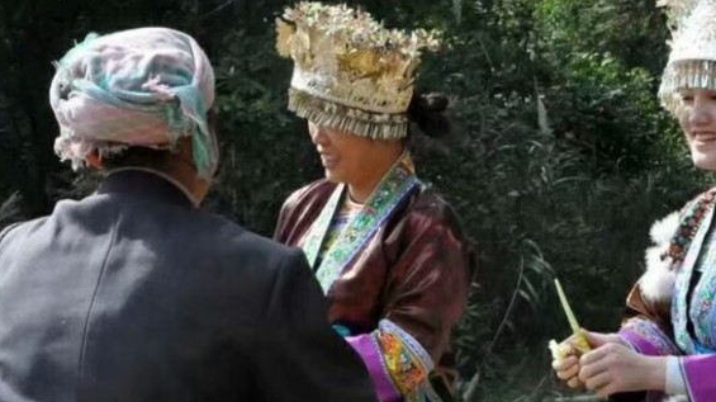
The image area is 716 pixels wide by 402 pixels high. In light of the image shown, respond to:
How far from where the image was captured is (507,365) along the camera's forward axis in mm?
9649

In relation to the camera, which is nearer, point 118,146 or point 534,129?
point 118,146

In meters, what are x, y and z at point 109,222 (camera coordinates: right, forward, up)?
(-0.42, 2.84, -0.04)

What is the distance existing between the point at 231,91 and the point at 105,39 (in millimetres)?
6322

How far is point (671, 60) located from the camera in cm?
414

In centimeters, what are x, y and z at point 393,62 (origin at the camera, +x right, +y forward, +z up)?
(10, 456, 38)

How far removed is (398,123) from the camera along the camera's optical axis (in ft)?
15.3

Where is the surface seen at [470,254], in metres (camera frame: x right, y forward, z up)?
(0.32, 4.71, -0.15)

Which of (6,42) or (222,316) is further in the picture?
(6,42)

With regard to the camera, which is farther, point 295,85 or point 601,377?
point 295,85

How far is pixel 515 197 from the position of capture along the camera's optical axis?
9681 millimetres

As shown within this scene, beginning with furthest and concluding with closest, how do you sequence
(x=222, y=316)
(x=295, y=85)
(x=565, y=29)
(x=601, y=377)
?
(x=565, y=29) → (x=295, y=85) → (x=601, y=377) → (x=222, y=316)

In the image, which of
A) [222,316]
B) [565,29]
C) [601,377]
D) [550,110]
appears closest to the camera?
[222,316]

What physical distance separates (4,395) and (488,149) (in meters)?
7.17

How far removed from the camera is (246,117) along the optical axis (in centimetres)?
903

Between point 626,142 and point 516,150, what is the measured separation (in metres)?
2.52

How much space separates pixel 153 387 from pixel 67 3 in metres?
7.45

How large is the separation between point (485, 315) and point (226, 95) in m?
1.96

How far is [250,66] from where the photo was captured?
9.32 m

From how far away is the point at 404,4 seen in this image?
10206 millimetres

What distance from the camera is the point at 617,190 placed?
11.1m

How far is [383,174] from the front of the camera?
4.67 m

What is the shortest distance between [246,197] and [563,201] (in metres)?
2.12
